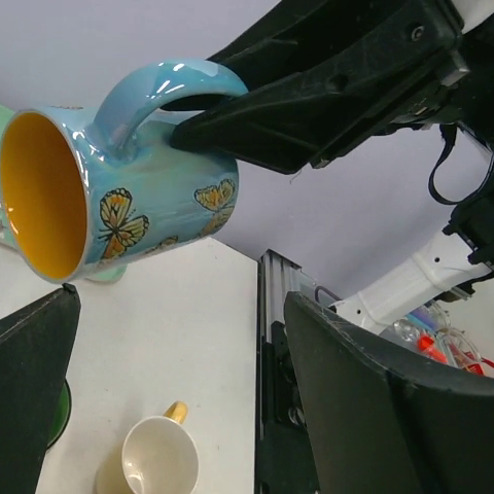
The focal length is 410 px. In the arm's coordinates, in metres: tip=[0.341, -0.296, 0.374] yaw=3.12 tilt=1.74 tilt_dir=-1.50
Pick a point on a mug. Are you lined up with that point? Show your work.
Mug: pixel (135, 196)
Going straight down, the gripper lands: below the image
Gap right in the image ≈ -0.025 m
Gap up in the image ≈ 0.050 m
Image right, in the arm's axes = (cos(yaw), sin(yaw)) = (cos(3.12), sin(3.12)) = (-1.000, 0.022)
Image up, in the arm's axes = (-sin(yaw), cos(yaw)) = (-0.022, -1.000)
Move = gap right * image right + gap up * image up = -0.025 * (-1.000, 0.022) + 0.050 * (-0.022, -1.000) = (0.024, -0.051) m
Goal = tip + move = (0.341, -0.296) + (0.024, -0.051) = (0.365, -0.347) m
Distance to move = sqrt(0.024^2 + (-0.051)^2) = 0.056 m
Lined up (within 0.02 m)? 0.056 >= 0.02, so no
